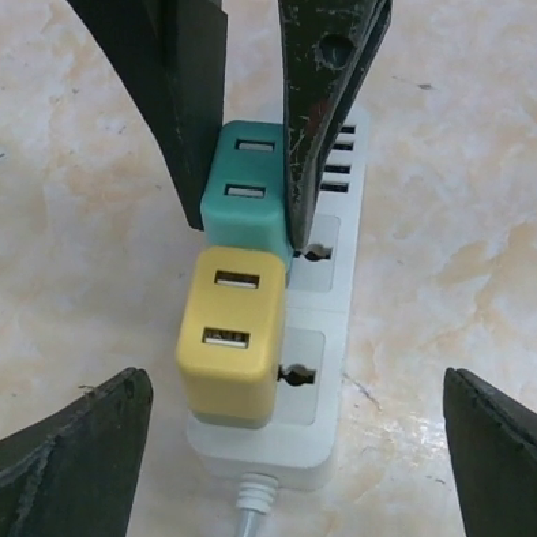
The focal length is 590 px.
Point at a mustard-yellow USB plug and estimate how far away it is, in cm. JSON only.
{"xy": [235, 308], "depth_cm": 15.8}
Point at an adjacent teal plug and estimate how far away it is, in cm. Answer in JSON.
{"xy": [243, 202], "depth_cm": 17.5}
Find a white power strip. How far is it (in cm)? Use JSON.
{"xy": [282, 450], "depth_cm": 18.5}
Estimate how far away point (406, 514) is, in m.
0.205
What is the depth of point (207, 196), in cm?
17.6
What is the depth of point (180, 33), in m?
0.140
